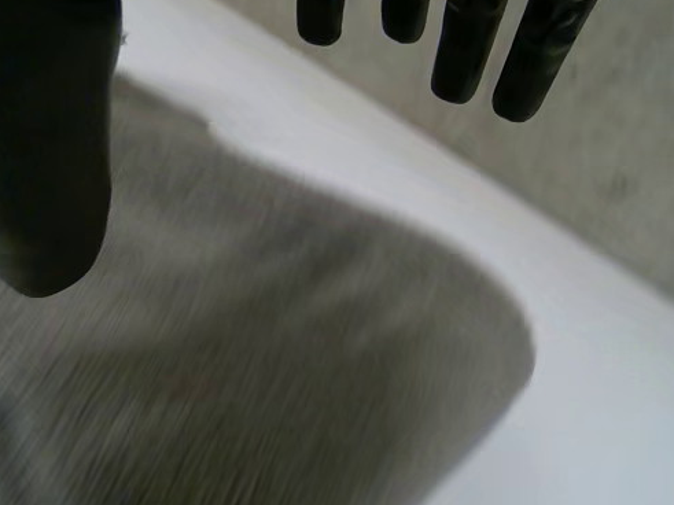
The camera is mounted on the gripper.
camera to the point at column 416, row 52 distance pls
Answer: 695 mm, roughly.
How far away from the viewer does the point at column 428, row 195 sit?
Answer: 515 mm from the camera.
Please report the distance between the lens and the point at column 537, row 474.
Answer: Its depth is about 304 mm.
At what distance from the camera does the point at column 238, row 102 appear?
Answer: The depth is 491 mm.
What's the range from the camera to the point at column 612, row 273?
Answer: It's 587 mm away.
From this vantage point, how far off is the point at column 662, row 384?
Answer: Roughly 438 mm from the viewpoint.
